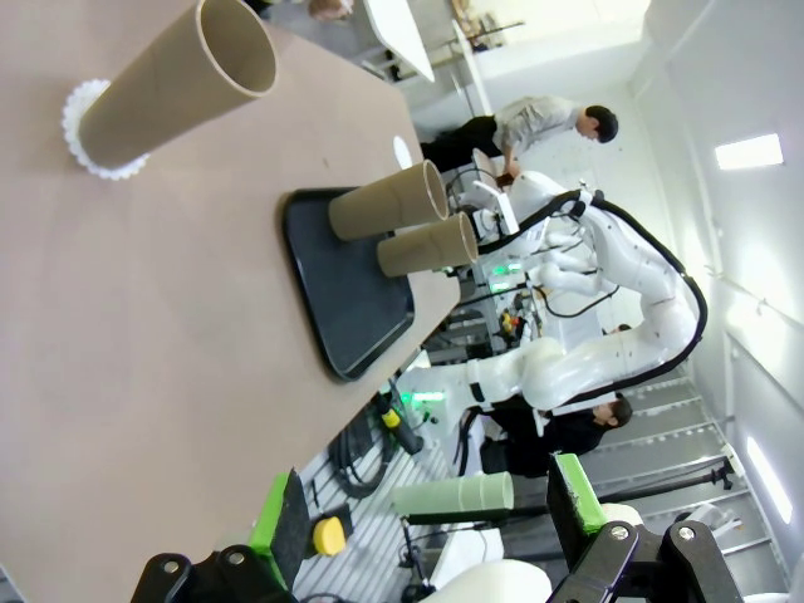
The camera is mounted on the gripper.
Operator: Find the distance between the black tray at (358, 308) and the camera. Measure in mm.
Robot: 680 mm
Operator: how big is the cup at (408, 197) lengthwise
Measure in mm.
Robot: 173 mm
Operator: the cup at (408, 197), width
Measure in mm.
Robot: 70 mm
Operator: What depth would a depth sensor at the camera report for the cup at (408, 197)? Measure in mm.
Robot: 594 mm
